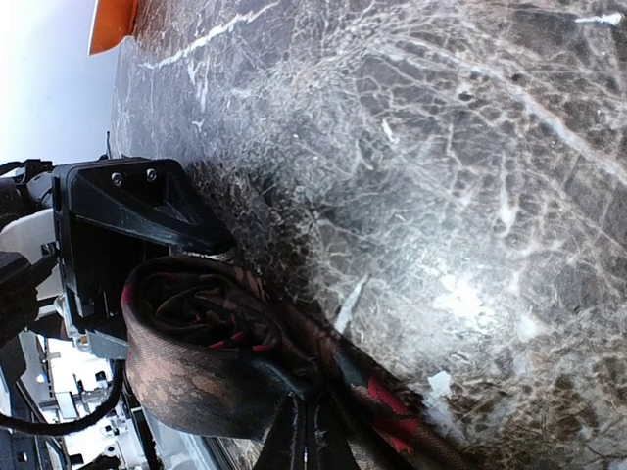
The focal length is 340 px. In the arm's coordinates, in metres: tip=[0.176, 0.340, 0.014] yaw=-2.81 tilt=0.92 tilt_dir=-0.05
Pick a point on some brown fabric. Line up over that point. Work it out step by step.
Brown fabric: pixel (222, 348)
Going straight down, the gripper lands at: (324, 396)
Gap right in the picture ≈ -0.014 m
Gap up in the picture ≈ 0.022 m
Picture right, in the arm's axes = (cos(yaw), sin(yaw)) = (cos(-2.81), sin(-2.81)) = (-0.946, -0.326)
Picture up, in the arm's axes = (-sin(yaw), cos(yaw)) = (0.326, -0.946)
Move = gap right · picture right + gap up · picture up = -0.014 · (-0.946, -0.326) + 0.022 · (0.326, -0.946) = (0.020, -0.016) m
Target = tip + move = (0.176, 0.340) + (0.020, -0.016) = (0.196, 0.324) m
Distance to move = √(0.020² + (-0.016)²) = 0.026 m
Already lined up (within 0.02 m)? 0.026 ≥ 0.02, so no
